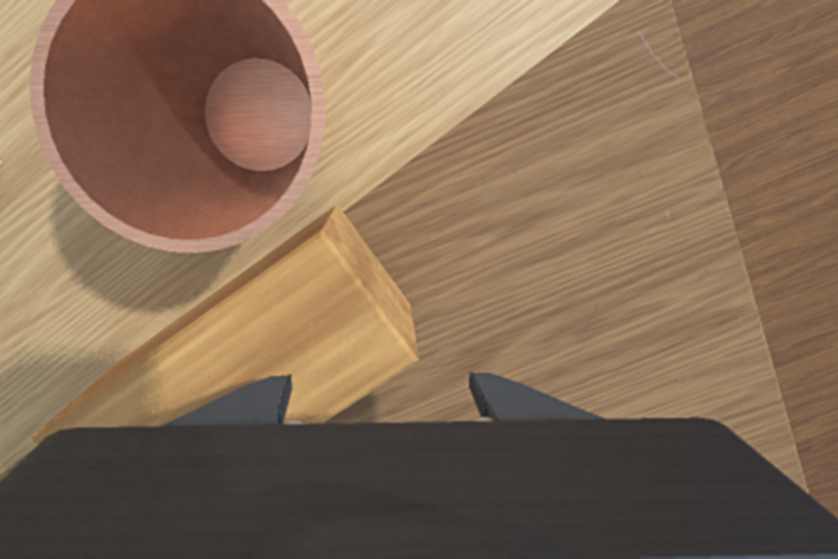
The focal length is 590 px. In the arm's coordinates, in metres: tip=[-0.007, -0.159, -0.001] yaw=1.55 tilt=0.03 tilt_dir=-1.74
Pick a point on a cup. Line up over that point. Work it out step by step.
Cup: pixel (179, 115)
Spot straight below the gripper: (380, 358)
Gap right in the image ≈ -0.067 m
Gap up in the image ≈ 0.072 m
Image right, in the arm's axes = (cos(yaw), sin(yaw)) = (cos(1.55), sin(1.55)) = (0.021, 1.000)
Image up, in the arm's axes = (-sin(yaw), cos(yaw)) = (-1.000, 0.021)
Move = gap right · image right + gap up · image up = -0.067 · (0.021, 1.000) + 0.072 · (-1.000, 0.021) = (-0.073, -0.065) m
Goal = tip + move = (-0.007, -0.159) + (-0.073, -0.065) = (-0.080, -0.224) m
Distance to move = √((-0.073)² + (-0.065)²) = 0.098 m
Lined up before the move (within 0.02 m)? 0.098 ≥ 0.02, so no
